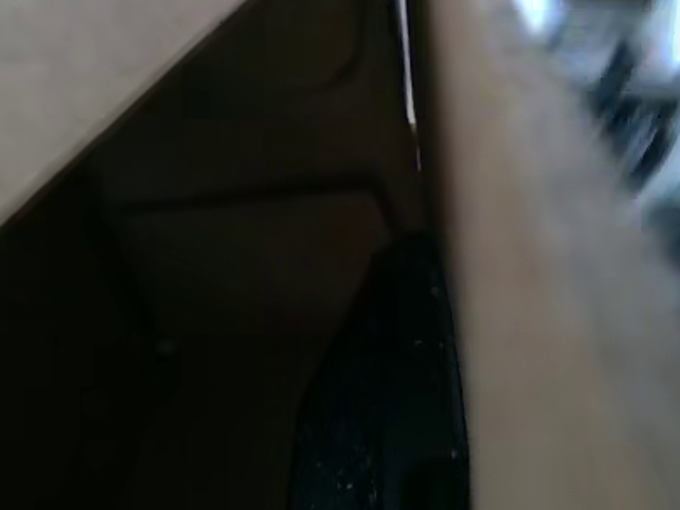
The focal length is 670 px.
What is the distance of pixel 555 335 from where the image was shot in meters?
0.056

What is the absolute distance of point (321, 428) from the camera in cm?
7.0

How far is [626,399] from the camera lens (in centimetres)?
5.2

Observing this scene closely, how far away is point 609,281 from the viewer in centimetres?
5.3

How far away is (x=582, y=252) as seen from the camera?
0.180 feet

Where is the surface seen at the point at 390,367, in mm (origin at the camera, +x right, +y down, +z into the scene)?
(5, 11, 66)

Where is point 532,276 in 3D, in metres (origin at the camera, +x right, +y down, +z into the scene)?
(0.017, 0.002, 0.059)

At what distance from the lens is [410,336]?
0.067 meters

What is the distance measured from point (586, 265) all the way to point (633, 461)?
0.051ft

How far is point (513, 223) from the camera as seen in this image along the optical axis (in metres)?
0.062

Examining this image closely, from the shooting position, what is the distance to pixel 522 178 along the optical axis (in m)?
0.061

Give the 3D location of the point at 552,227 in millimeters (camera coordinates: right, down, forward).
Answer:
(18, -2, 57)

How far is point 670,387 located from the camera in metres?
0.051
